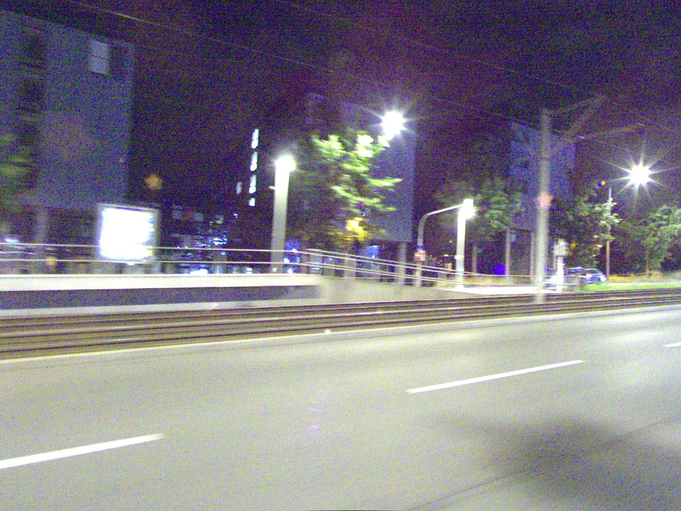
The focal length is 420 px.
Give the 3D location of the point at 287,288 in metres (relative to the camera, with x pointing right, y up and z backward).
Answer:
(-1.95, -1.15, -15.41)

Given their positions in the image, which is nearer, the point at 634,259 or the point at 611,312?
the point at 611,312

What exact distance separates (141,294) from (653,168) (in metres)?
63.0

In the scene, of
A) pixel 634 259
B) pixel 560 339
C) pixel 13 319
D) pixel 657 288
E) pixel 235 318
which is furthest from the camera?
pixel 634 259

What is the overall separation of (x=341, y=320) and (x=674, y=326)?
766cm

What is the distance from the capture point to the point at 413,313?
1185cm

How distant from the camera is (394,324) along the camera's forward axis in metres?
8.50

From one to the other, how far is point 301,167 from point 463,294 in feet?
68.9

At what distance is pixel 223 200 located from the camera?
181 ft

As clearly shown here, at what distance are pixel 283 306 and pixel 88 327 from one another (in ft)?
20.7

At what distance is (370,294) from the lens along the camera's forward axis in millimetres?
17096

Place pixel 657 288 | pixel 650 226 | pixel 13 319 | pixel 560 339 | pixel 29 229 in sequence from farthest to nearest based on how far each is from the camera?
pixel 650 226, pixel 29 229, pixel 657 288, pixel 13 319, pixel 560 339

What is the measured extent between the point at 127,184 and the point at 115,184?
26.2 feet

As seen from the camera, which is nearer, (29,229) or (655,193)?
(29,229)

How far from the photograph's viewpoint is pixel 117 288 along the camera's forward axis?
12.8 m

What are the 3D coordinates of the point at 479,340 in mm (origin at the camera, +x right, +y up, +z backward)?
(2530, -1501, -7553)

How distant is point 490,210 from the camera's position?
36.5 metres

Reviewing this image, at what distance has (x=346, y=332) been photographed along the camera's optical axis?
26.1ft

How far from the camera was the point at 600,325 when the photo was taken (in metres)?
9.30

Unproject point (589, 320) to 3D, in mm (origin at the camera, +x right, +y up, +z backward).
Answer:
(6232, -1555, -10270)

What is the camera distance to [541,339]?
7.79 m

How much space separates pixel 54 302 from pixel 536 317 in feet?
43.1

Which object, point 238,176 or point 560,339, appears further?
point 238,176
